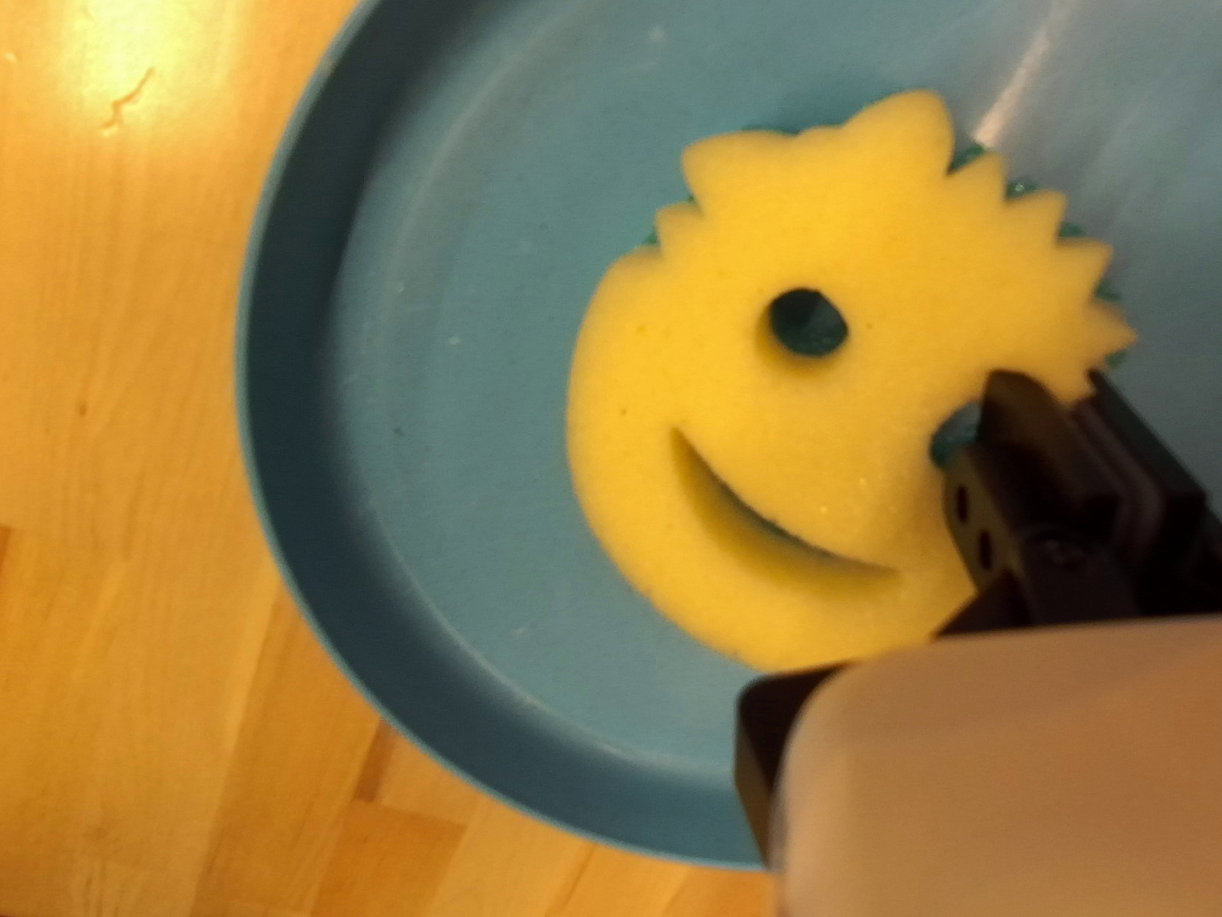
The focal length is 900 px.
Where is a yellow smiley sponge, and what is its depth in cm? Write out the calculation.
Position in the image: (848, 281)
Edges: (670, 619), (956, 170)
Size in pixels = sqrt((956 - 670)^2 + (619 - 170)^2) = 532 px
Real size: about 9.4 cm
Distance = focal length * real size / size in pixels = 900 * 9.4 / 532 = 15.9 cm
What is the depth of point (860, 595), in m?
0.17
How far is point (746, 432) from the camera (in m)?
0.16
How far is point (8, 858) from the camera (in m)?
0.27
